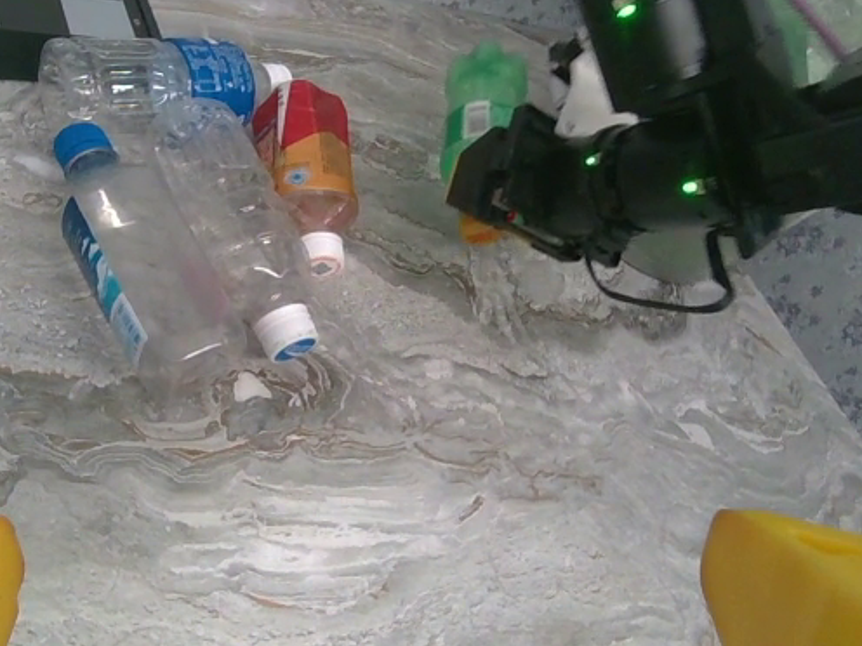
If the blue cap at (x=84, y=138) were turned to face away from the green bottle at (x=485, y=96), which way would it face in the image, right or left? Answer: left
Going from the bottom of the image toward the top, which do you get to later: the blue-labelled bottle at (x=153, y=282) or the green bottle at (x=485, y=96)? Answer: the green bottle
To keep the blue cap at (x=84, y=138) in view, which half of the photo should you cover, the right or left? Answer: right
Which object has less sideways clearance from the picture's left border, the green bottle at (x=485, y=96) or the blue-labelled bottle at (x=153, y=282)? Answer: the blue-labelled bottle
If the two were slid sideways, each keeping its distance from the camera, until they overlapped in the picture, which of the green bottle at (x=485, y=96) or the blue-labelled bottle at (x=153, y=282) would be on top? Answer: the blue-labelled bottle
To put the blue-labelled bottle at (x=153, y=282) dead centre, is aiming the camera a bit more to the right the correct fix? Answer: no
